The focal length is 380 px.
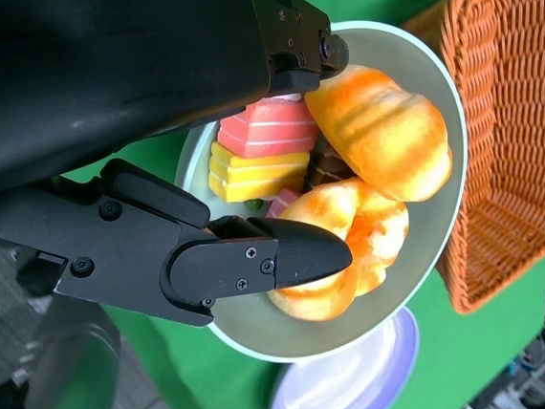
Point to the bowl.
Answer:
(445, 207)

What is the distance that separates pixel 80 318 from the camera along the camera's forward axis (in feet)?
1.527

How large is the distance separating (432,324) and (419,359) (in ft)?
0.180

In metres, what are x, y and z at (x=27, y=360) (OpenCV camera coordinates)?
(-0.274, 0.175, 0.422)

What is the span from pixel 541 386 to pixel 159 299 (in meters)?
3.516

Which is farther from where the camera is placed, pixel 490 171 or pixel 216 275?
pixel 490 171

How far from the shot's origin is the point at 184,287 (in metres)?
0.115

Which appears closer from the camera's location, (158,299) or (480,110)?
(158,299)

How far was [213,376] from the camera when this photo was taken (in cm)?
34.2

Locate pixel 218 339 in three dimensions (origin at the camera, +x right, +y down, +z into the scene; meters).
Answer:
(-0.047, 0.119, 0.332)

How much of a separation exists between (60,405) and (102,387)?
0.053m

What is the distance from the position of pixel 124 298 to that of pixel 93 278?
0.011 metres

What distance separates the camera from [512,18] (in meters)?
0.335

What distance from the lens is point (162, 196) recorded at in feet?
0.374

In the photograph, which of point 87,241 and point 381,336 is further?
point 381,336

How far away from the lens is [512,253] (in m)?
0.382

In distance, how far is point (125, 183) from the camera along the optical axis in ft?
0.355

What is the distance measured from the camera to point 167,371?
331mm
